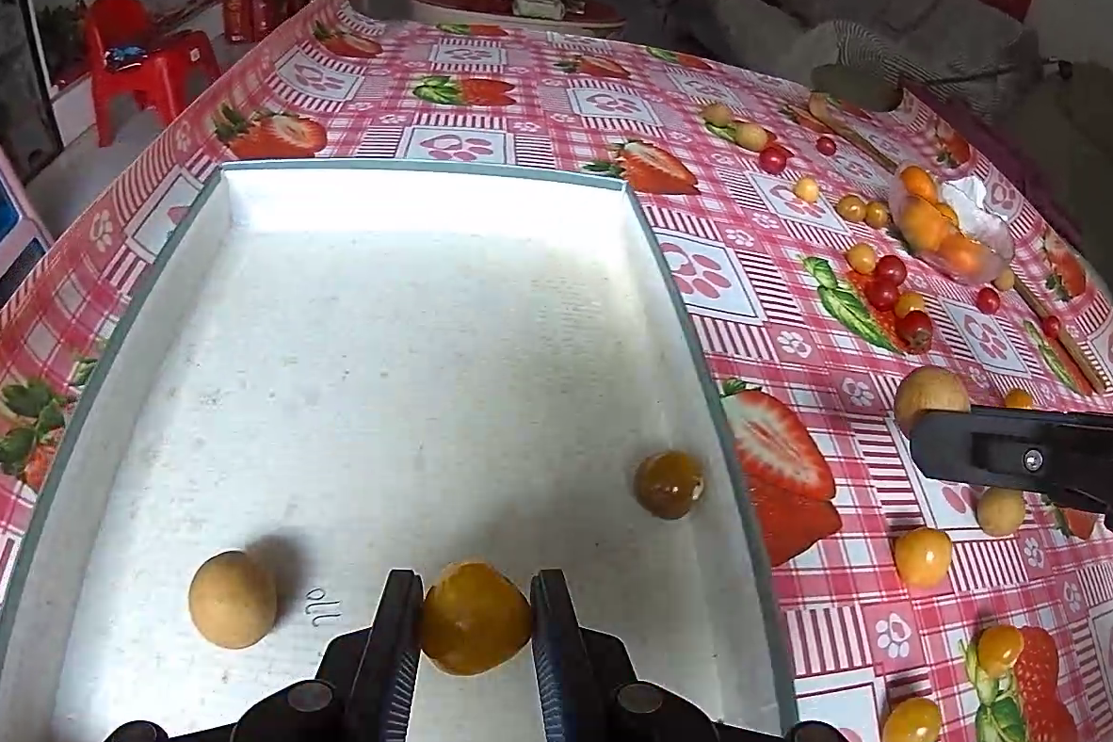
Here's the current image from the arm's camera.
<question>Filling the blank in 'the orange fruit at column 478, row 620 is to the ___ of the tan fruit at column 233, row 594', which word makes it false, left or right?</question>
<answer>left</answer>
<question>Which should a helper touch first if told to work through the objects from left to right in this photo, the tan fruit at column 233, row 594 or the orange fruit at column 478, row 620?</question>
<answer>the tan fruit</answer>
<question>A hand reaching in from which edge of the photo is more likely to knock the white tray at column 363, row 369, left or right?</question>
<answer>left</answer>
